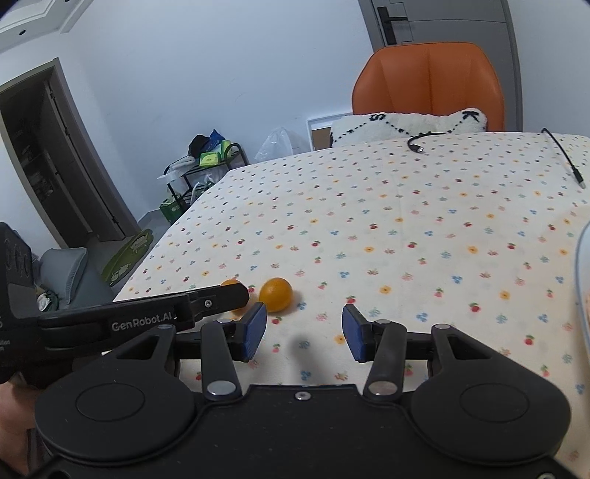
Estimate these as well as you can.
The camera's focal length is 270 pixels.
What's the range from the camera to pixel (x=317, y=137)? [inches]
62.5 in
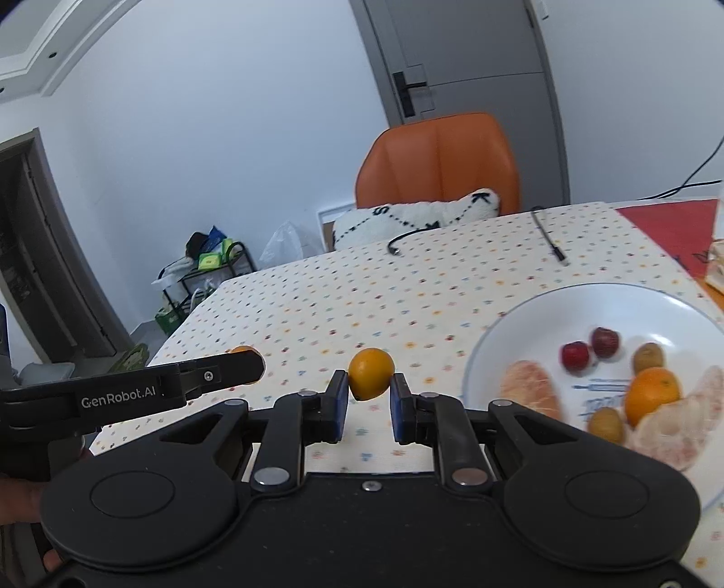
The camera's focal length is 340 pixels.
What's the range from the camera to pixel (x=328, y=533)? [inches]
1.7 in
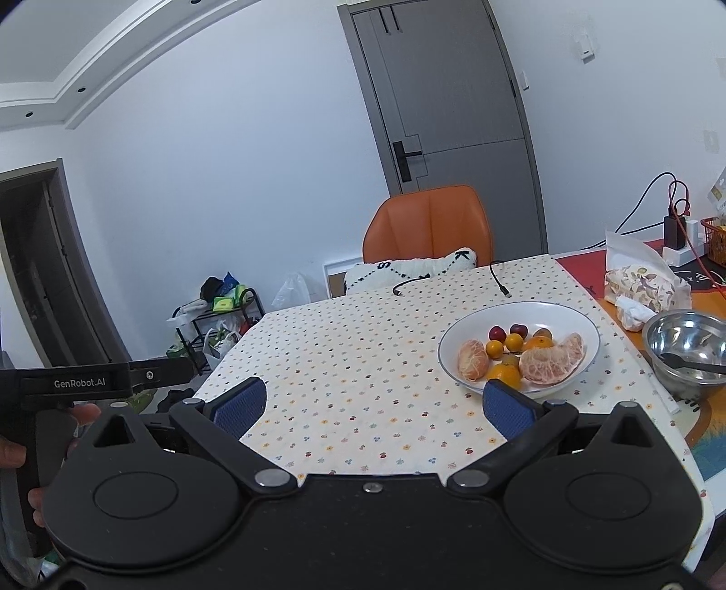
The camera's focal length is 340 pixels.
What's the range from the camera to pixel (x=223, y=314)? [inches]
81.0 in
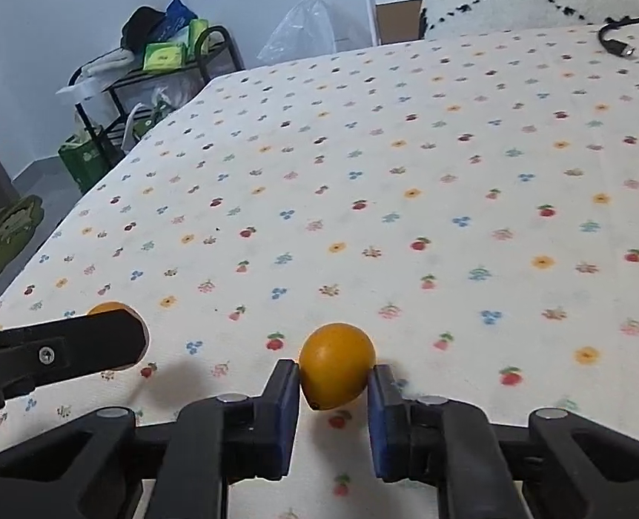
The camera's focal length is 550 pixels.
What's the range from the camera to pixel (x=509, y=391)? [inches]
6.5 in
